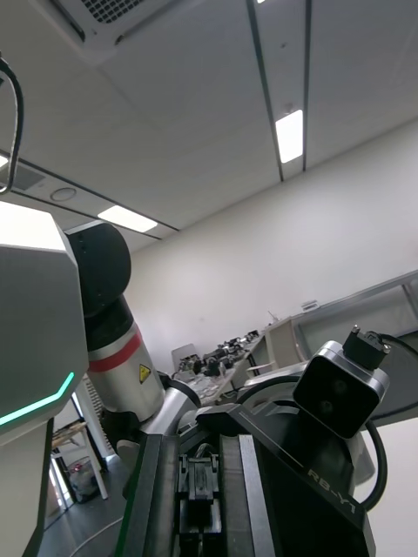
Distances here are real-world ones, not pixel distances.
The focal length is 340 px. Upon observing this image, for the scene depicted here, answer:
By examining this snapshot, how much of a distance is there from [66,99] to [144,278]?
3.804 metres

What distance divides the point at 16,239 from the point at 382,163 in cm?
548.4

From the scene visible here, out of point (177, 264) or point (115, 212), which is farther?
point (177, 264)

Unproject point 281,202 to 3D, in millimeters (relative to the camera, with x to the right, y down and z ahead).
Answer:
(1180, -1175, 5206)

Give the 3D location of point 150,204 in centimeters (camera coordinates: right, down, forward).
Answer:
(-69.9, -98.0, 444.7)

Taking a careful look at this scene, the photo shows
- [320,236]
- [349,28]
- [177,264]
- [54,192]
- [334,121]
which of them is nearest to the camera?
[349,28]

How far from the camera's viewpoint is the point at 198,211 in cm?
525.1

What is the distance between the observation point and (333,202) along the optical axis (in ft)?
16.176

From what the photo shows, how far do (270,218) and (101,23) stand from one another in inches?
150.47

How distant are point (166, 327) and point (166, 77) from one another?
3941 millimetres

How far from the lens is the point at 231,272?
5.365m

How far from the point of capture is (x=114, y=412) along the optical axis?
359 millimetres

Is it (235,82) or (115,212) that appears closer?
(235,82)

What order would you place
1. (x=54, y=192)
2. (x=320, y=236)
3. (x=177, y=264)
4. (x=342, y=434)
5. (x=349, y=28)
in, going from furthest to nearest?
(x=177, y=264), (x=320, y=236), (x=54, y=192), (x=349, y=28), (x=342, y=434)

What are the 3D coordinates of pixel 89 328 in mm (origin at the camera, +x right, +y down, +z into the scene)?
(-113, 48, 336)

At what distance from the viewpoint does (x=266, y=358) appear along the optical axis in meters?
4.045

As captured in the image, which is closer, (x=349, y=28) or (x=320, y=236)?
(x=349, y=28)

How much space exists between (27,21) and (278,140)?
2801 millimetres

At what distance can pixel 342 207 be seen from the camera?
488.0 cm

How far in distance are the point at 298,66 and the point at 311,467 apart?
324.4 centimetres

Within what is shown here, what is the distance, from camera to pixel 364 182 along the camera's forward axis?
481.6 centimetres

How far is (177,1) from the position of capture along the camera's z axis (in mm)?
1815

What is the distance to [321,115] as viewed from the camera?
12.114 feet
